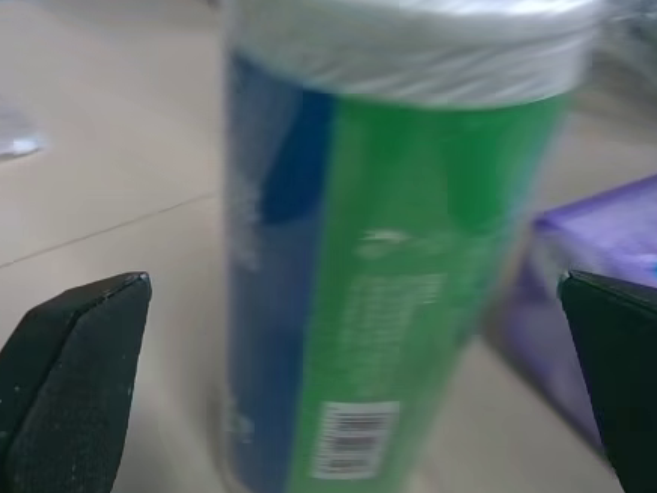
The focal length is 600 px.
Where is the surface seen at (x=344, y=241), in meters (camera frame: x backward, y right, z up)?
(-0.094, 0.002, 0.001)

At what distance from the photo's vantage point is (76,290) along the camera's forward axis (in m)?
0.086

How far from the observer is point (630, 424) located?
0.081m

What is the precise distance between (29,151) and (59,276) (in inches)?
4.24

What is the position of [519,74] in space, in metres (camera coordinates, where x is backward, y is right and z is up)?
(-0.081, 0.025, 0.023)

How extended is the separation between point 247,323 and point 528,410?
0.120 meters

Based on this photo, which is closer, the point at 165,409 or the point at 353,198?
the point at 353,198

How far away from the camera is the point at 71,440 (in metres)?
0.067

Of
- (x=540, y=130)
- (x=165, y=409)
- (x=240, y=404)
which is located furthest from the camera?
(x=165, y=409)

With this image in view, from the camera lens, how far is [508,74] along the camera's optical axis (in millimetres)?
80

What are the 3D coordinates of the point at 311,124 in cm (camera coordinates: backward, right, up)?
(-8.4, -0.2, 1.7)

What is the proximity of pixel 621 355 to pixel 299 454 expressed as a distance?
0.251ft

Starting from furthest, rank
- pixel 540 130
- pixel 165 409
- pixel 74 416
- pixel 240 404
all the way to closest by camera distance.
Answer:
pixel 165 409 → pixel 240 404 → pixel 540 130 → pixel 74 416

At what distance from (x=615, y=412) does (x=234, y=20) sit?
7.9cm

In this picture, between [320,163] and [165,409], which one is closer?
[320,163]

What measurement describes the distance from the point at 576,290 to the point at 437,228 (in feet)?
0.089

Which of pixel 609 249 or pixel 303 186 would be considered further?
pixel 609 249

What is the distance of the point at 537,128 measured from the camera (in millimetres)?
89

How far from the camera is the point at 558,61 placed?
0.279ft

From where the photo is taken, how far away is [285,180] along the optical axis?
0.092 meters

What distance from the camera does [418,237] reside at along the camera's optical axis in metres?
0.093

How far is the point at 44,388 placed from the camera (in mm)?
62

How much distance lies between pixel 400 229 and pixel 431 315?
0.021 metres
